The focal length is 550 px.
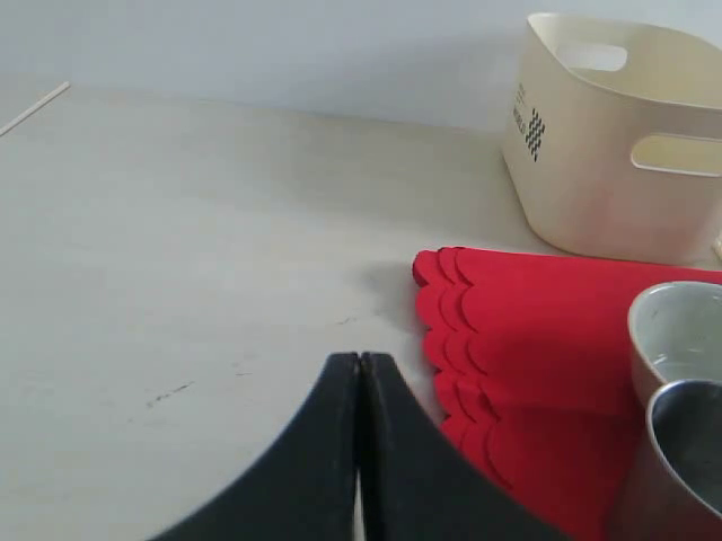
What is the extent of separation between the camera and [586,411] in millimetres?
321

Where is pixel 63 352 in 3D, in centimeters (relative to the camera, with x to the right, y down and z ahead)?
(-17.8, 6.4, 33.8)

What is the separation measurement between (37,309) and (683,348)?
0.404 m

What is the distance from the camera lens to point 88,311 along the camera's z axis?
0.367 m

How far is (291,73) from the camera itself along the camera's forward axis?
0.645 metres

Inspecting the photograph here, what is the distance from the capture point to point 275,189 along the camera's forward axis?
515mm

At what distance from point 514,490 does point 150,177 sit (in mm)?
400

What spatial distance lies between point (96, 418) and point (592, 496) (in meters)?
0.261

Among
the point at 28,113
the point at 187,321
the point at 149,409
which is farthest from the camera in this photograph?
the point at 28,113

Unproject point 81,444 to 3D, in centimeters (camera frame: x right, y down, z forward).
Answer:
(-14.3, 10.3, 29.0)

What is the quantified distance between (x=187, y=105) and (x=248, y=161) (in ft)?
0.509

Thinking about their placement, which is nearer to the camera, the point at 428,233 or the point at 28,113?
the point at 428,233

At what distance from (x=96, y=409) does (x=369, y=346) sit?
0.533 ft

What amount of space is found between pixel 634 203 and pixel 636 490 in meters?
0.250

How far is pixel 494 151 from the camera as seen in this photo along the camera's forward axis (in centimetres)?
62.5

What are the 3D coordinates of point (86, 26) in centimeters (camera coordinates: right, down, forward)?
(-30.6, -24.6, 63.0)

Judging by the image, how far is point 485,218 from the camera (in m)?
0.508

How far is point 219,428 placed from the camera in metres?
0.304

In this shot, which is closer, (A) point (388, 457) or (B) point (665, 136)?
(A) point (388, 457)

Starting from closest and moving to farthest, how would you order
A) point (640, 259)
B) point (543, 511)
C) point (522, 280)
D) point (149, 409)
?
point (543, 511) → point (149, 409) → point (522, 280) → point (640, 259)

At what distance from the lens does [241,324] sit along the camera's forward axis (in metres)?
0.369

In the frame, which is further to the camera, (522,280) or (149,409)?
(522,280)

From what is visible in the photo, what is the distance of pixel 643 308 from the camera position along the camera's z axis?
0.318 meters
